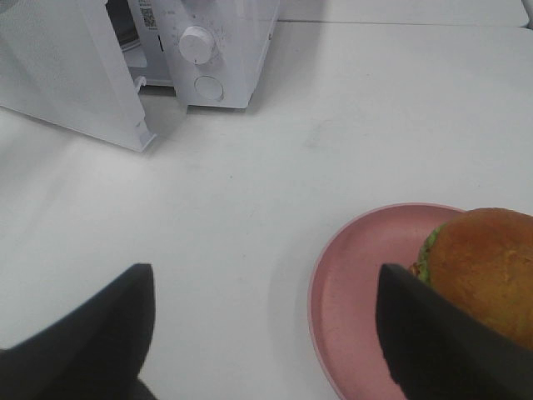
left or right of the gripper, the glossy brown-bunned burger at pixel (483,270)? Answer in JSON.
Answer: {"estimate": "right"}
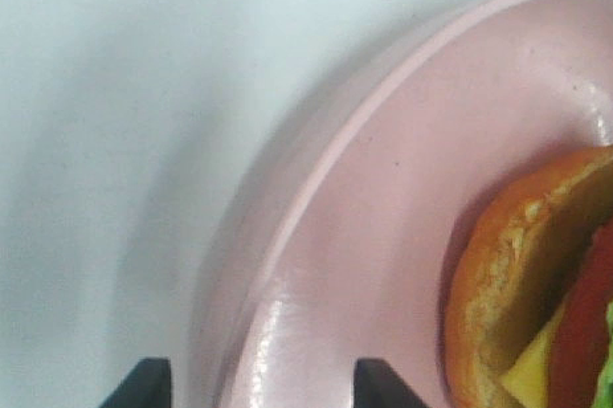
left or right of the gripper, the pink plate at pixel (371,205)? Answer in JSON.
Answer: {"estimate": "right"}
